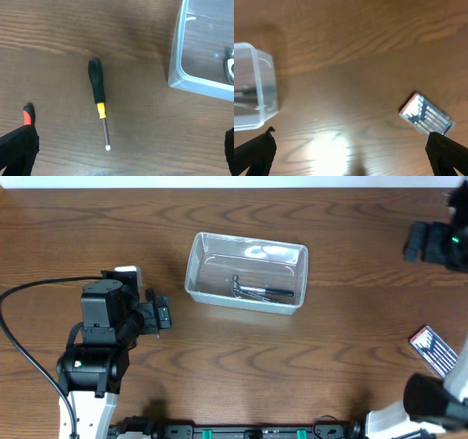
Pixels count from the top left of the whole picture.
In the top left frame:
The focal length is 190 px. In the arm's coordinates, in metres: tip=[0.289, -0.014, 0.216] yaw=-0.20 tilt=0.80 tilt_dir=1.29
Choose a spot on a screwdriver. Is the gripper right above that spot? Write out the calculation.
Screwdriver: pixel (98, 102)
Going straight down, the gripper lands at: (119, 138)
Gap right in the picture ≈ -0.036 m
Gap up in the picture ≈ 0.055 m
Picture right, in the arm's axes = (cos(yaw), sin(yaw)) = (cos(-0.20), sin(-0.20)) = (0.980, -0.199)
Picture up, in the arm's axes = (-sin(yaw), cos(yaw)) = (0.199, 0.980)
Move = gap right × picture right + gap up × picture up = -0.036 × (0.980, -0.199) + 0.055 × (0.199, 0.980) = (-0.024, 0.061) m
Goal = tip + move = (0.289, -0.014) + (-0.024, 0.061) = (0.265, 0.047) m
Distance to move = √((-0.024)² + 0.061²) = 0.066 m
Lined up (within 0.02 m)? 0.066 ≥ 0.02, so no
